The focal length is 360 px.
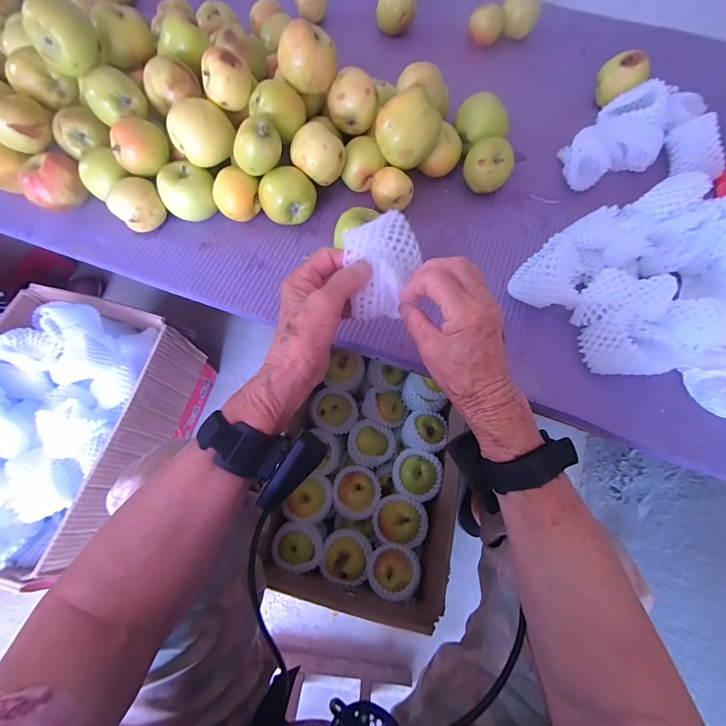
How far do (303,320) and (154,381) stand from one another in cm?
43.3

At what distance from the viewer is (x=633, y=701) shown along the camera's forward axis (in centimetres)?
21.3

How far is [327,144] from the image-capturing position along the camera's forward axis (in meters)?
0.403

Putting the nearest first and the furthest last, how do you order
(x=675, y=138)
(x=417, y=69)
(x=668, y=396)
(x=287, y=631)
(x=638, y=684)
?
(x=638, y=684) < (x=668, y=396) < (x=417, y=69) < (x=675, y=138) < (x=287, y=631)

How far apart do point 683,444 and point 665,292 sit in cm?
16.1

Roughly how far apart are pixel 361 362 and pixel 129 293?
2.105 feet

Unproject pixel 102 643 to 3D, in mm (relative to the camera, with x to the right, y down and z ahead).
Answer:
(-166, 179, 227)

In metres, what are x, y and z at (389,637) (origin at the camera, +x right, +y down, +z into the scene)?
(0.048, 0.495, 0.645)

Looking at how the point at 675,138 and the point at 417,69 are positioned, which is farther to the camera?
the point at 675,138

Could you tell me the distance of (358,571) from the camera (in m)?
0.559

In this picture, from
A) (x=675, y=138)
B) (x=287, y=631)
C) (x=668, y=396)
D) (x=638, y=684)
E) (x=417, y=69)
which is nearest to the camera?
(x=638, y=684)

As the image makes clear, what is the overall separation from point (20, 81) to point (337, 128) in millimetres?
363

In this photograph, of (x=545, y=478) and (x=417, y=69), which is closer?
(x=545, y=478)

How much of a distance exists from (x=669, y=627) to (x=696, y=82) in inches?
32.62

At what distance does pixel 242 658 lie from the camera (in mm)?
348

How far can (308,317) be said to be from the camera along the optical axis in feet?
0.891

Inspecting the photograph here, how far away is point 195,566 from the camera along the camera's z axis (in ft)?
0.873

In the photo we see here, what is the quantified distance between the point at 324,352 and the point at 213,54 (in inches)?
13.78

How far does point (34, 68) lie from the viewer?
1.317 feet

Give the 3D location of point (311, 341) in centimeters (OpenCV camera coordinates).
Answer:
(-3.9, -1.6, 27.1)

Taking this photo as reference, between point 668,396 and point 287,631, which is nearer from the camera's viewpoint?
point 668,396

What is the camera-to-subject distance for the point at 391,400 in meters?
0.659

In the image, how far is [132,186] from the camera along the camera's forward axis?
0.414 m
